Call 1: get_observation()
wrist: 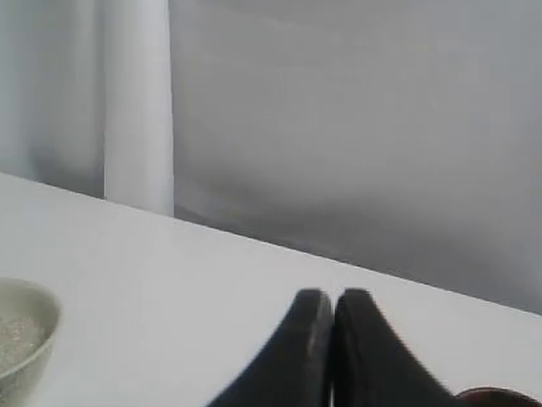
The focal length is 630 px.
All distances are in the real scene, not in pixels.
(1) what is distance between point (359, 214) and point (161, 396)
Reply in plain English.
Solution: The segment joining point (359, 214) and point (161, 396) has a length of 0.291 m.
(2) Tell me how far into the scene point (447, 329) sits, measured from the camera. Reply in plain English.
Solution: The camera is separated from point (447, 329) by 0.536 m.
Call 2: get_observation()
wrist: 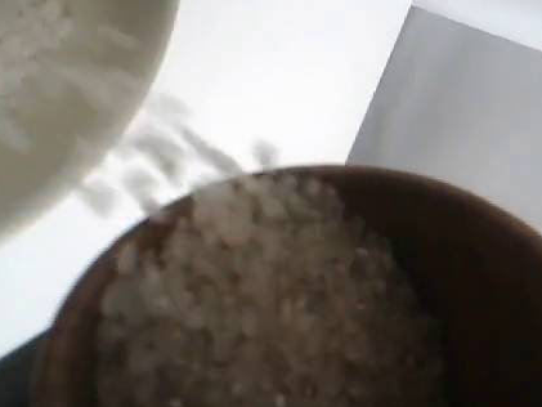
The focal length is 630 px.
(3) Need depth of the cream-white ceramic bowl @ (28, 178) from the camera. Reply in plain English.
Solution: The estimated depth of the cream-white ceramic bowl @ (28, 178) from the camera is 0.150 m.
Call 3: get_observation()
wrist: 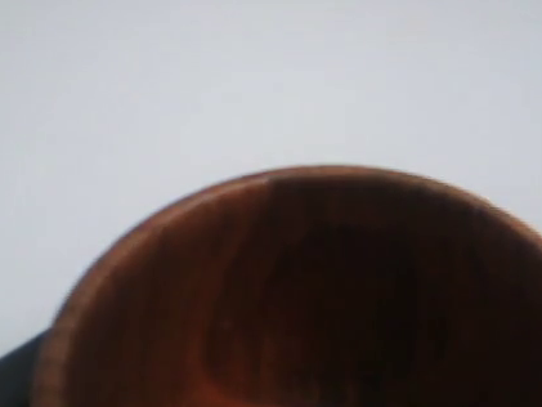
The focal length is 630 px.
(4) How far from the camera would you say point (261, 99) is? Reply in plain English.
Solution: Point (261, 99) is at a depth of 0.286 m.
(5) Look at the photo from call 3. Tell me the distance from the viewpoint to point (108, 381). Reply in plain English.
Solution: The z-distance from the camera to point (108, 381) is 0.093 m.
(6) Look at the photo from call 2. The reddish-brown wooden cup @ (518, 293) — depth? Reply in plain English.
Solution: From where the picture was taken, the reddish-brown wooden cup @ (518, 293) is about 0.097 m away.
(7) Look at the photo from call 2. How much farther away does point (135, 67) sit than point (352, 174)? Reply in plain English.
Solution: Point (135, 67) is more remote from the camera than point (352, 174) by 0.046 m.
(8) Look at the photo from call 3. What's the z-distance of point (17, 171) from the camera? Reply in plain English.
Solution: Along the camera's viewing axis, point (17, 171) is 0.253 m out.
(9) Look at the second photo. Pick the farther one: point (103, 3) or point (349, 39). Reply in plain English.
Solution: Given point (103, 3) and point (349, 39), the farther one from the lens is point (349, 39).
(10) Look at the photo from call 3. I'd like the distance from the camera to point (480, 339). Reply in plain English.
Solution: The distance from the camera to point (480, 339) comes out to 0.108 m.
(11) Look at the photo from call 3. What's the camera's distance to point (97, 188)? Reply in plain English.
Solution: The z-distance from the camera to point (97, 188) is 0.245 m.
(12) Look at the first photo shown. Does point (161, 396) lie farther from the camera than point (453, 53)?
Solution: no
